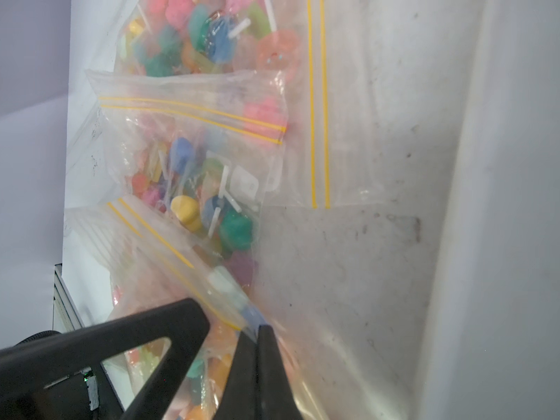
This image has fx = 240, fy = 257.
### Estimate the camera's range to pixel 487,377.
About 8cm

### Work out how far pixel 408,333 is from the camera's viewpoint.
About 9cm

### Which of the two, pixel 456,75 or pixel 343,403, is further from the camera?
Pixel 343,403

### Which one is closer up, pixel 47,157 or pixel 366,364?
Pixel 366,364

